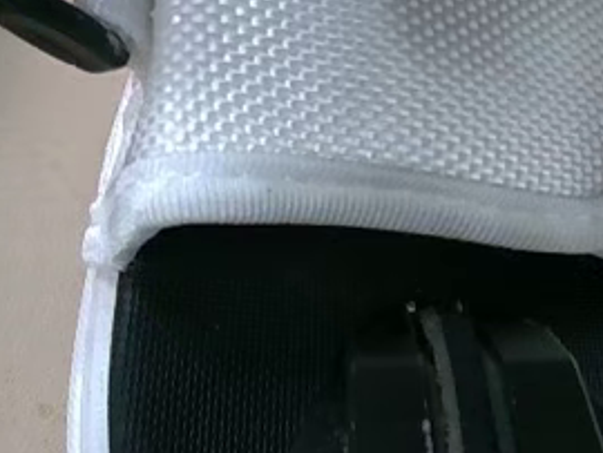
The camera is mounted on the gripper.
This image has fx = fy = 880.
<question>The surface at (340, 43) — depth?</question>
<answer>about 3.4 inches</answer>
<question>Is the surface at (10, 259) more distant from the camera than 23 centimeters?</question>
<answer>no</answer>
